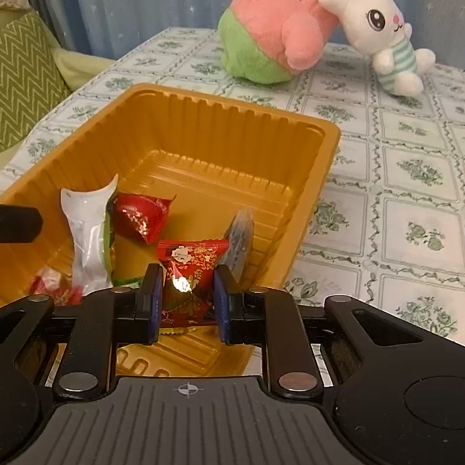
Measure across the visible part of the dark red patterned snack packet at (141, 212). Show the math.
True size: about 3.3 cm
Endpoints: (139, 236), (144, 195)
Apparent size = sqrt((144 - 139)^2 + (236 - 195)^2) = 41 px
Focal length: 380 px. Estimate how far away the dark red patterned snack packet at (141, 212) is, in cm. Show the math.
Distance from the camera = focal length * true size / apparent size = 380 * 3.3 / 41 = 30.6 cm
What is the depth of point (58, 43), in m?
1.292
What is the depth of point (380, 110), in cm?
43.1
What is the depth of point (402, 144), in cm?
37.2
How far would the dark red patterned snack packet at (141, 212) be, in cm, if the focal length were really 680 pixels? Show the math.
Distance from the camera = focal length * true size / apparent size = 680 * 3.3 / 41 = 54.7 cm
